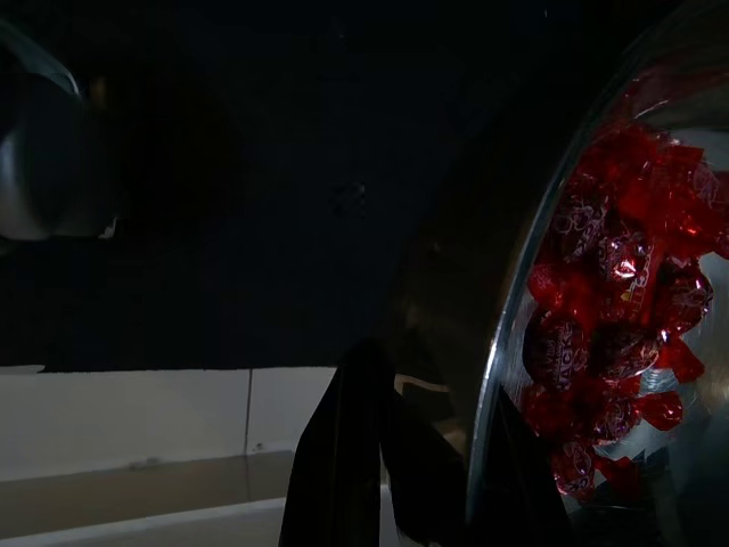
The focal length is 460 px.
Find the distance between the candy-filled bowl located at (592, 343) and the camera. Give it in cm. Return JSON. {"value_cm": 14.1}
please estimate depth for the point at (402, 117)
Give it in cm. Return JSON. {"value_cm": 30.4}
The point at (105, 479) and the point at (568, 432): which of them is farther from the lens? Return JSON. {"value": "point at (105, 479)"}
More than 48 centimetres between the camera and the point at (214, 117)? Return JSON. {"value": false}
